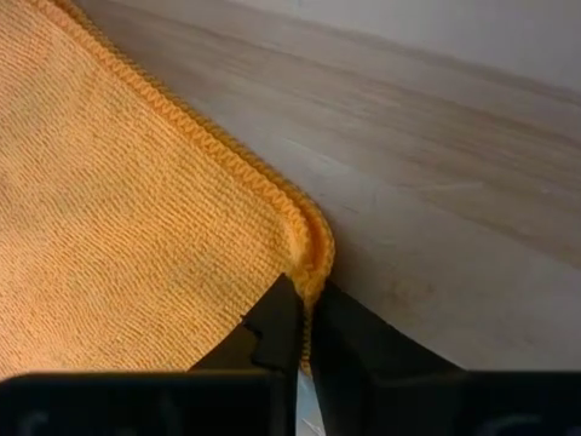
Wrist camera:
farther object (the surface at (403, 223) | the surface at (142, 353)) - The surface at (142, 353).
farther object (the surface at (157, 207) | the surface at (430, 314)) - The surface at (157, 207).
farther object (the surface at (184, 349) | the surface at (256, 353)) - The surface at (184, 349).
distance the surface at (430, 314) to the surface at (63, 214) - 12.2cm.
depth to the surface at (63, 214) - 13.3cm.
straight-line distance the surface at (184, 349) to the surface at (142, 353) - 1.8cm.
